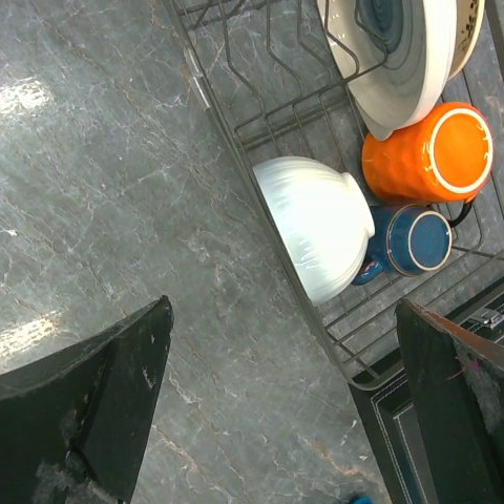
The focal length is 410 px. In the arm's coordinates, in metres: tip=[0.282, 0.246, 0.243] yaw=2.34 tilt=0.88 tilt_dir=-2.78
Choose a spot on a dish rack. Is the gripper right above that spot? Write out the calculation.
Dish rack: at (259, 68)
Going straight down, the gripper lands at: (172, 259)
Error right in the image ≈ 0.080 m
Error up in the image ≈ 0.170 m
Image right, in the arm's axes = (cos(yaw), sin(yaw)) = (cos(2.34), sin(2.34)) = (-0.696, 0.718)
Image up, in the arm's axes = (-sin(yaw), cos(yaw)) = (-0.718, -0.696)
Move = error right · image right + error up · image up = 0.080 · (-0.696, 0.718) + 0.170 · (-0.718, -0.696) = (-0.178, -0.061) m
Goal = tip + move = (0.282, 0.246) + (-0.178, -0.061) = (0.104, 0.185) m
Length of the move = √((-0.178)² + (-0.061)²) = 0.188 m
Lined up (within 0.02 m)? 0.188 ≥ 0.02, so no
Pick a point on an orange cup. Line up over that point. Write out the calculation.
Orange cup: at (436, 160)
Going straight down, the gripper lands at: (172, 259)
Error right in the image ≈ 0.191 m
Error up in the image ≈ 0.081 m
Image right, in the arm's axes = (cos(yaw), sin(yaw)) = (cos(2.34), sin(2.34)) = (-0.696, 0.718)
Image up, in the arm's axes = (-sin(yaw), cos(yaw)) = (-0.718, -0.696)
Move = error right · image right + error up · image up = 0.191 · (-0.696, 0.718) + 0.081 · (-0.718, -0.696) = (-0.191, 0.081) m
Goal = tip + move = (0.282, 0.246) + (-0.191, 0.081) = (0.091, 0.327) m
Length of the move = √((-0.191)² + 0.081²) = 0.207 m
Lined up to begin with (within 0.02 m)? 0.207 ≥ 0.02, so no
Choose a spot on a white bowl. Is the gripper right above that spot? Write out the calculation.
White bowl: at (317, 205)
Going straight down, the gripper lands at: (172, 259)
Error right in the image ≈ 0.074 m
Error up in the image ≈ 0.043 m
Image right, in the arm's axes = (cos(yaw), sin(yaw)) = (cos(2.34), sin(2.34)) = (-0.696, 0.718)
Image up, in the arm's axes = (-sin(yaw), cos(yaw)) = (-0.718, -0.696)
Move = error right · image right + error up · image up = 0.074 · (-0.696, 0.718) + 0.043 · (-0.718, -0.696) = (-0.082, 0.023) m
Goal = tip + move = (0.282, 0.246) + (-0.082, 0.023) = (0.200, 0.269) m
Length of the move = √((-0.082)² + 0.023²) = 0.085 m
Lined up (within 0.02 m)? 0.085 ≥ 0.02, so no
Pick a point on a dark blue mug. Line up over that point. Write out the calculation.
Dark blue mug: at (411, 244)
Going straight down, the gripper lands at: (172, 259)
Error right in the image ≈ 0.172 m
Error up in the image ≈ 0.013 m
Image right, in the arm's axes = (cos(yaw), sin(yaw)) = (cos(2.34), sin(2.34)) = (-0.696, 0.718)
Image up, in the arm's axes = (-sin(yaw), cos(yaw)) = (-0.718, -0.696)
Move = error right · image right + error up · image up = 0.172 · (-0.696, 0.718) + 0.013 · (-0.718, -0.696) = (-0.129, 0.114) m
Goal = tip + move = (0.282, 0.246) + (-0.129, 0.114) = (0.153, 0.360) m
Length of the move = √((-0.129)² + 0.114²) = 0.172 m
Lined up to begin with (within 0.02 m)? 0.172 ≥ 0.02, so no
